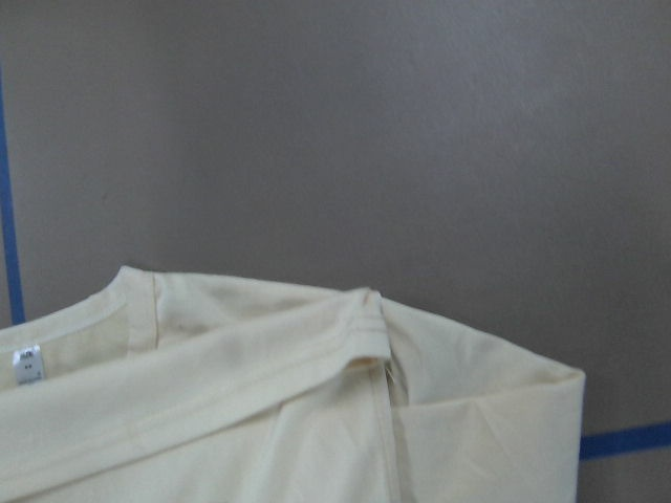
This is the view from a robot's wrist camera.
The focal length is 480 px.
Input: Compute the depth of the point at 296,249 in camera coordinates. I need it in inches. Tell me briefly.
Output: The point at 296,249 lies at roughly 10.1 in from the camera.
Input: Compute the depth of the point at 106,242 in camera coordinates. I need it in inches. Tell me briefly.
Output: The point at 106,242 lies at roughly 11.5 in from the camera.
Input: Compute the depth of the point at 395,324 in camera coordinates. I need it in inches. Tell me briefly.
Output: The point at 395,324 lies at roughly 9.1 in from the camera.
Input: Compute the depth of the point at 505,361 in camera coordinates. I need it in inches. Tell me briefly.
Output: The point at 505,361 lies at roughly 8.7 in from the camera.
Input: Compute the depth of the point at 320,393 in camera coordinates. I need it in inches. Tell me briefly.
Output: The point at 320,393 lies at roughly 9.3 in from the camera.
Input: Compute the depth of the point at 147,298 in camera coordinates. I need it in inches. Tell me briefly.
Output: The point at 147,298 lies at roughly 10.8 in from the camera.
